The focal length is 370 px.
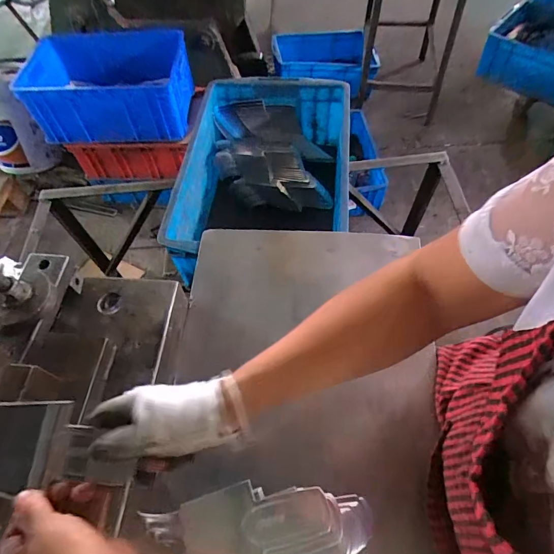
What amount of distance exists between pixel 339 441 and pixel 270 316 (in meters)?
0.192

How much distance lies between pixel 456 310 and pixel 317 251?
11.86 inches

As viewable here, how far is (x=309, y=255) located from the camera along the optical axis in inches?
22.81

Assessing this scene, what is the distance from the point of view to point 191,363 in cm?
53.6

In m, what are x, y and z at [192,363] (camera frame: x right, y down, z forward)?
(-0.121, 0.123, 0.537)

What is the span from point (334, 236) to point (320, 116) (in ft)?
1.315

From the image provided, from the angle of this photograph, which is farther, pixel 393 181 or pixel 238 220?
pixel 393 181

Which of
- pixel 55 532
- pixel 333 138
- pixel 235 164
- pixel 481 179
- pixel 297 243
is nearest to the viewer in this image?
pixel 55 532

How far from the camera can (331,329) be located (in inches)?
12.44

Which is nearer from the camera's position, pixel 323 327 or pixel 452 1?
pixel 323 327

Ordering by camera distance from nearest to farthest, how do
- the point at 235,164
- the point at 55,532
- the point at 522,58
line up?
the point at 55,532 → the point at 235,164 → the point at 522,58

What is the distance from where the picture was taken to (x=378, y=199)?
136.1cm

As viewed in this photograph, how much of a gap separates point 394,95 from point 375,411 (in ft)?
5.079

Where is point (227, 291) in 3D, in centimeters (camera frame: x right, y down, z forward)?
(-7.3, 2.2, 55.4)

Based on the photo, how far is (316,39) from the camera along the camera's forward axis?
1.865 meters

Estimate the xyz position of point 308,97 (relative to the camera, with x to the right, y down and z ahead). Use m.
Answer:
(0.069, -0.395, 0.825)

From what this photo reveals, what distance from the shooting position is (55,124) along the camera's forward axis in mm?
1287

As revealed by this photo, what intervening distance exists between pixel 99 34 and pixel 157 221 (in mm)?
703

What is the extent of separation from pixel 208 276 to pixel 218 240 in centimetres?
6.3

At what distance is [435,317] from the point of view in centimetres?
30.5

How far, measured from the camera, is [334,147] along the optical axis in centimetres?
91.7

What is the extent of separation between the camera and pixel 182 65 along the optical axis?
53.69 inches

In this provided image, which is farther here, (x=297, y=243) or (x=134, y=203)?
(x=134, y=203)
